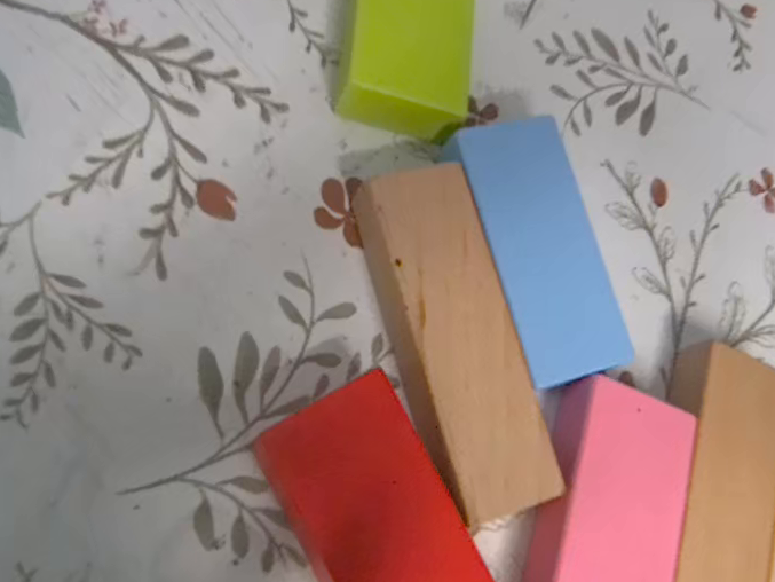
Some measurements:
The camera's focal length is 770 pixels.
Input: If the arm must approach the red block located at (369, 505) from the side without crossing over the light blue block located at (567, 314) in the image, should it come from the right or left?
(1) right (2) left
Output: (2)
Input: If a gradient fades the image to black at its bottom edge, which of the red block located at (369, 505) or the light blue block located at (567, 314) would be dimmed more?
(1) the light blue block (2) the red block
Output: (2)
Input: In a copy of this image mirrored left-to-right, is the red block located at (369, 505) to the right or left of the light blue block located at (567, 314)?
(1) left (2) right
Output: (2)
